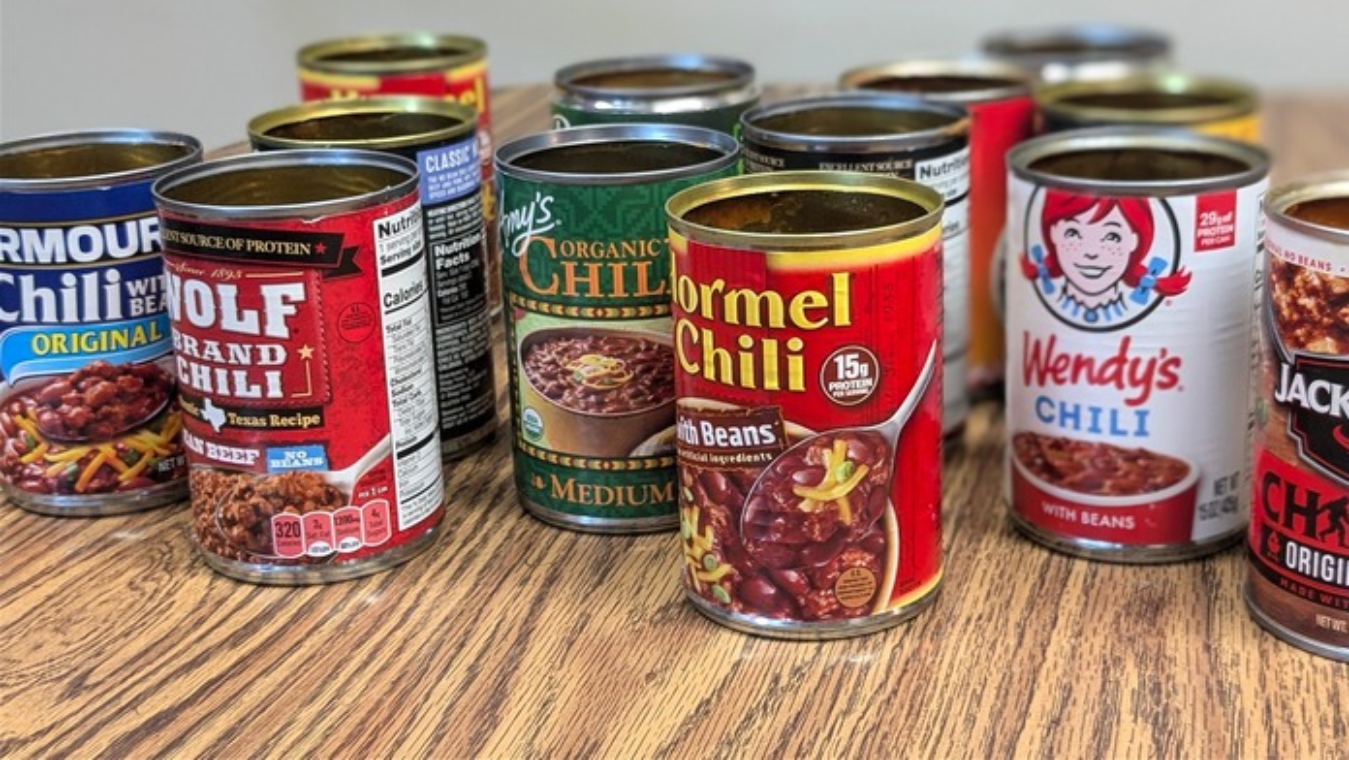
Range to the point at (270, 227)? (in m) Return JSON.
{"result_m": 0.716}
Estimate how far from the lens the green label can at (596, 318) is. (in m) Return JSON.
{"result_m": 0.764}
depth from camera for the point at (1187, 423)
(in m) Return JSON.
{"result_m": 0.755}
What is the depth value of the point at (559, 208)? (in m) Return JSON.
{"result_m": 0.752}
